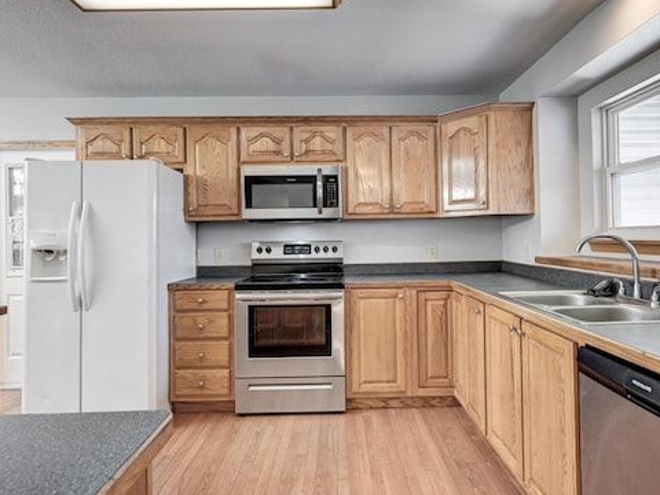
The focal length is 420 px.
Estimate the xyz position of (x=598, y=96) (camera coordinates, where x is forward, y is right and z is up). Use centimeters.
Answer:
(246, 166, 93)

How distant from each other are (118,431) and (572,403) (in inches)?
53.9

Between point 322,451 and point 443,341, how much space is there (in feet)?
3.66

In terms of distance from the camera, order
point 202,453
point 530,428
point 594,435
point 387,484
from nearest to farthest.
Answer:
point 594,435 < point 530,428 < point 387,484 < point 202,453

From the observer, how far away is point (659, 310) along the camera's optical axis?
160cm

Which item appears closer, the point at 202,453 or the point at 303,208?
the point at 202,453

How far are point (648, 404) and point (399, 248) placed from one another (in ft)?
8.33

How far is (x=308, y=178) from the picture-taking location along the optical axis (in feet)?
10.6

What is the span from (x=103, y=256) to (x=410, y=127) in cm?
233

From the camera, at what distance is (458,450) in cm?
238

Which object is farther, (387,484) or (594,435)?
(387,484)

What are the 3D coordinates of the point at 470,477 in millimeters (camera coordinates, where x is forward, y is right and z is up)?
(2106, 711, -1151)

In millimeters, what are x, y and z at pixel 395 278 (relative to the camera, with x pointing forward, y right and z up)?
(3154, 500, -230)

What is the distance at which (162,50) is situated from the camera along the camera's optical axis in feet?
8.76

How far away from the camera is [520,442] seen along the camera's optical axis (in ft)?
5.97

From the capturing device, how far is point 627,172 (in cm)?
238

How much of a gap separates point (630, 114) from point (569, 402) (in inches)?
73.7

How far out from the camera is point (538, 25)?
2.26m

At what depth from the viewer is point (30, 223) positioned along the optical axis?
9.00ft

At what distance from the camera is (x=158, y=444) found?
791 millimetres

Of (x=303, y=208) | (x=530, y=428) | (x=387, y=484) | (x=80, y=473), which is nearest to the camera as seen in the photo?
(x=80, y=473)

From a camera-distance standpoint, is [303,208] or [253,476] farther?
[303,208]

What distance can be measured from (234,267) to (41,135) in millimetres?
1976
